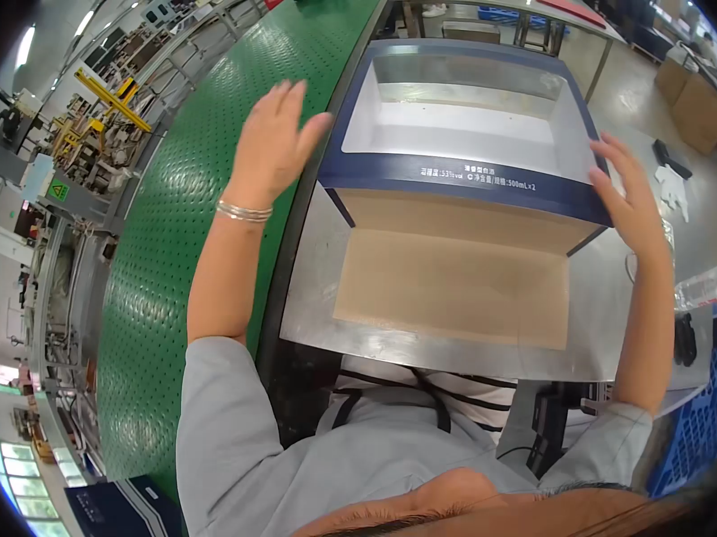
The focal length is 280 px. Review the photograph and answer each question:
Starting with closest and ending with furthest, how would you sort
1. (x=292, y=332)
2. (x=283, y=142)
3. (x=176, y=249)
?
(x=283, y=142) → (x=292, y=332) → (x=176, y=249)

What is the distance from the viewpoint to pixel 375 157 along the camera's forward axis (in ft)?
1.061

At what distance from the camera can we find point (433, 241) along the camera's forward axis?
43.9cm

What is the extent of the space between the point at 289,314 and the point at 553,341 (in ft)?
1.467

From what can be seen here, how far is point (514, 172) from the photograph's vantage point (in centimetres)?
27.8

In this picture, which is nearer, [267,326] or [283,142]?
[283,142]

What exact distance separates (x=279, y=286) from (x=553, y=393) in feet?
3.387

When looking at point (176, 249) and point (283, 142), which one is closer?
point (283, 142)

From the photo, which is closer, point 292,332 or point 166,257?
point 292,332

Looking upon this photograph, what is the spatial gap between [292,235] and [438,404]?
16.44 inches

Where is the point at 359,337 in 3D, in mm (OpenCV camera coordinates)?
(1, 109, 426)

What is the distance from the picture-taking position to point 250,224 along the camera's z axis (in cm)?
28.2

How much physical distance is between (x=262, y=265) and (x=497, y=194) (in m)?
0.413

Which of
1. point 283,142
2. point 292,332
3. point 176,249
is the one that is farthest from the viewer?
point 176,249

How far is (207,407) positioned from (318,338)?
0.759 feet

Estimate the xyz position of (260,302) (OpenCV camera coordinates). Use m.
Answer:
(-0.179, 0.061, 0.477)

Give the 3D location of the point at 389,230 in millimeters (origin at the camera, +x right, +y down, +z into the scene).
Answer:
(52, -63, 458)

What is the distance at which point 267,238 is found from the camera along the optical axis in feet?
1.674

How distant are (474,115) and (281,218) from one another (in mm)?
458

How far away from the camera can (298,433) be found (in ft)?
1.680

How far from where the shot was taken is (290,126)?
0.260 m

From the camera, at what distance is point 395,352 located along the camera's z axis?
1.336 ft

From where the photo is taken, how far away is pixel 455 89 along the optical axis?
541mm
